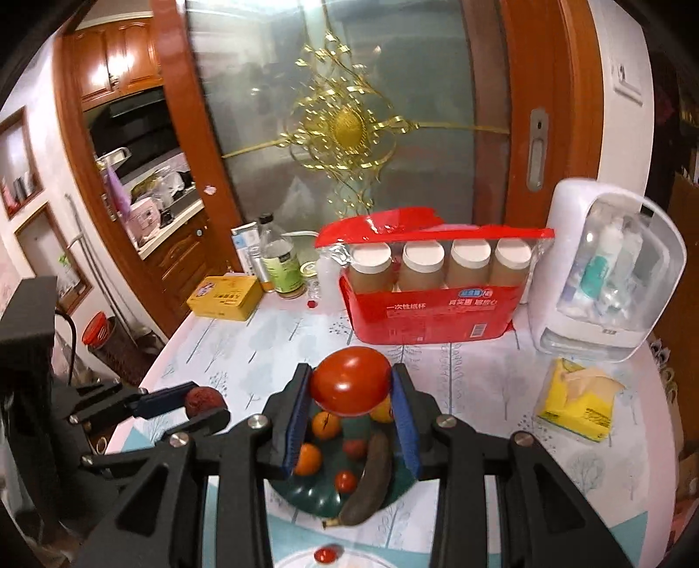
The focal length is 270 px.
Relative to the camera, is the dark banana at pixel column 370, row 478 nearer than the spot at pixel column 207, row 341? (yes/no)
yes
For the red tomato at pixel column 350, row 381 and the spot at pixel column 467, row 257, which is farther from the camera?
spot at pixel column 467, row 257
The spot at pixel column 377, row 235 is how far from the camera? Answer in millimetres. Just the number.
329
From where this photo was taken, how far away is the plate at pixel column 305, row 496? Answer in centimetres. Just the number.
28.2
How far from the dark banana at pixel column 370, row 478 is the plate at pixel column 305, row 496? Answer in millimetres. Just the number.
99
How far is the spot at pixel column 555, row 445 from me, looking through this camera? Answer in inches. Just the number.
10.4
